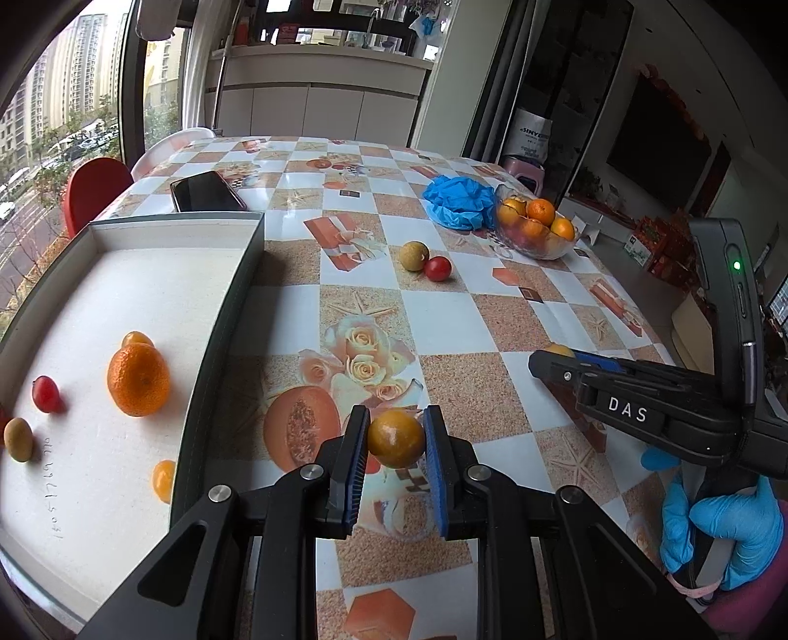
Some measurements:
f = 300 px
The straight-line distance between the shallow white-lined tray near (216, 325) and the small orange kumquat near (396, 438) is 10.5 cm.
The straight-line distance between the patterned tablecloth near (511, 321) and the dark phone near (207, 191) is 36.4 cm.
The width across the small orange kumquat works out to 2.1 cm.
